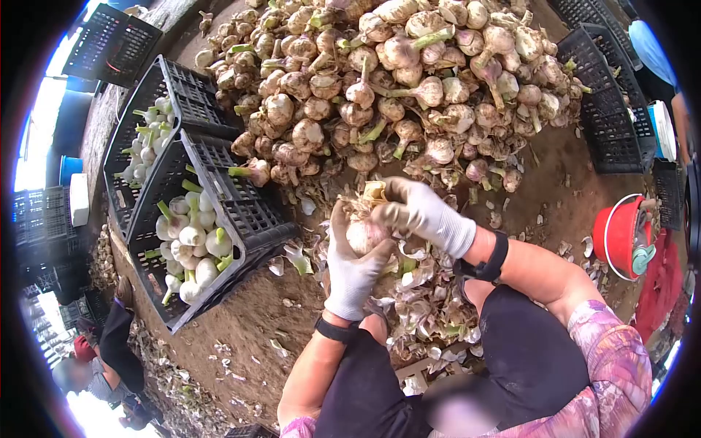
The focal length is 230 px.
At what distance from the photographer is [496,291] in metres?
0.285

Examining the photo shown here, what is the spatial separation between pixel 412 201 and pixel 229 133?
1.540 ft

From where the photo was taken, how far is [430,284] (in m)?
0.495

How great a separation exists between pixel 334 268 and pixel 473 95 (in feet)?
1.248

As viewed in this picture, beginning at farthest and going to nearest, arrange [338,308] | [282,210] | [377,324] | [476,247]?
[282,210] → [377,324] → [338,308] → [476,247]

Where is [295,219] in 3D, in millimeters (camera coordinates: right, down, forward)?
(-150, 12, 511)

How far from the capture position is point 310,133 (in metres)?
0.368

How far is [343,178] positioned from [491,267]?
13.81 inches

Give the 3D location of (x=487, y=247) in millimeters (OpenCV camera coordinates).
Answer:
(157, 40, 244)

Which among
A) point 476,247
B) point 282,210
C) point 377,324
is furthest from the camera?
point 282,210

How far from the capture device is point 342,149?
421 mm

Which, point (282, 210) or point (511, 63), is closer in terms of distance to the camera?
point (511, 63)

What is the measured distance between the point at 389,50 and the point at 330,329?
40.6 cm

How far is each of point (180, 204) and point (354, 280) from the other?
0.463 meters

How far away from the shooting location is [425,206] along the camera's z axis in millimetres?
261

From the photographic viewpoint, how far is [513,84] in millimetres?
277

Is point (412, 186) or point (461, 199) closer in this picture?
point (412, 186)

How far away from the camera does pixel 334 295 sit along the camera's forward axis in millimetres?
290

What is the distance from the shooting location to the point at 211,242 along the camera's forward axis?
40.9 centimetres

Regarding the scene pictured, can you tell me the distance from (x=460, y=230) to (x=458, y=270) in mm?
89

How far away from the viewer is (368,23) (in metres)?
0.248

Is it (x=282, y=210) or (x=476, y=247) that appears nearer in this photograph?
(x=476, y=247)

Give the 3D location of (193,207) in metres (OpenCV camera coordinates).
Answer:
(-0.359, -0.015, 0.389)
